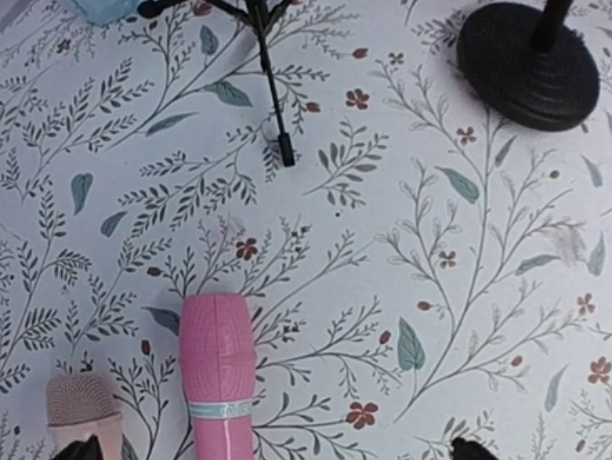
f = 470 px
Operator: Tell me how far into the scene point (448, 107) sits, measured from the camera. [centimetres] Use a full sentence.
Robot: The range from the camera to point (448, 107) is 31 cm.
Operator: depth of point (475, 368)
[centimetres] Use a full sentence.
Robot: Seen from the camera, point (475, 368) lies at a depth of 27 cm.
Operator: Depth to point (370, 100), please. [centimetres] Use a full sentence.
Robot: In this image, the depth of point (370, 100) is roughly 32 cm.
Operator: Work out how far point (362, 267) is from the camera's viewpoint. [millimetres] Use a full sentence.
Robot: Measured from the camera, point (362, 267) is 291 mm away.
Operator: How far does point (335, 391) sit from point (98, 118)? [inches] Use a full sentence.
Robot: The straight-line distance between point (98, 118) and point (335, 391) is 10 in.
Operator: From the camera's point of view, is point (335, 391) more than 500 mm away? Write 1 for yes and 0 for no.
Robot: 0
